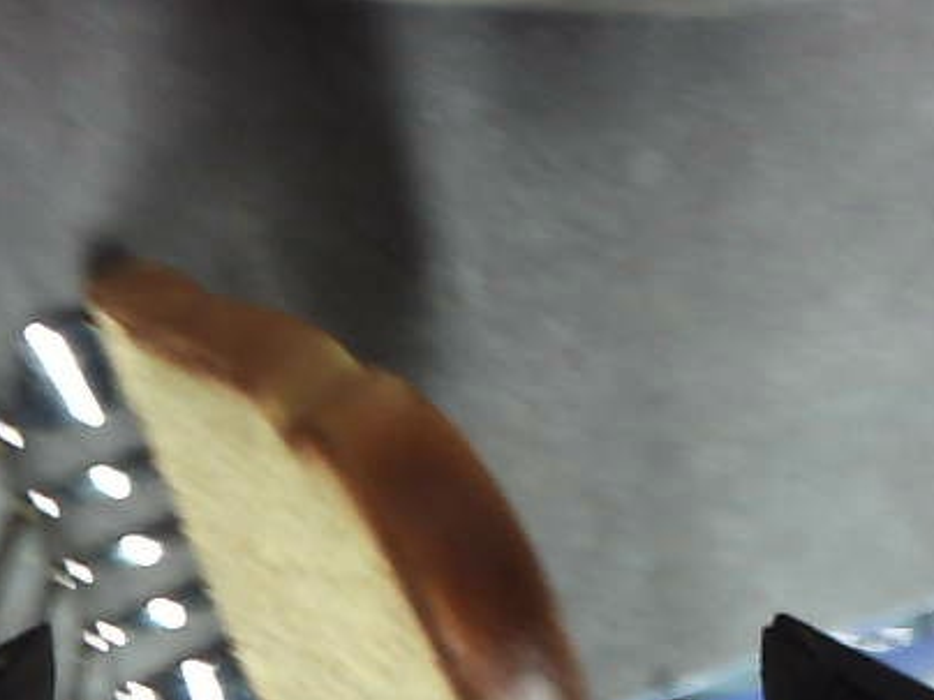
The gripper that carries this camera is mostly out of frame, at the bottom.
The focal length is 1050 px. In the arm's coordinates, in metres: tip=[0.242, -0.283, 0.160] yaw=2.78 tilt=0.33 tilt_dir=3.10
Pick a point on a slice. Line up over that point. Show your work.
Slice: at (352, 606)
Where the gripper would land: (363, 611)
Gap right in the image ≈ 0.000 m
Gap up in the image ≈ -0.004 m
Image right, in the arm's axes = (cos(yaw), sin(yaw)) = (cos(2.78), sin(2.78)) = (-0.935, 0.354)
Image up, in the arm's axes = (-sin(yaw), cos(yaw)) = (-0.354, -0.935)
Move = gap right × image right + gap up × image up = 0.000 × (-0.935, 0.354) + (-0.004) × (-0.354, -0.935) = (0.001, 0.004) m
Goal = tip + move = (0.242, -0.283) + (0.001, 0.004) = (0.243, -0.279) m
Length of the move = √(0.001² + 0.004²) = 0.004 m
Lined up to begin with (within 0.02 m)? 0.004 < 0.02, so yes
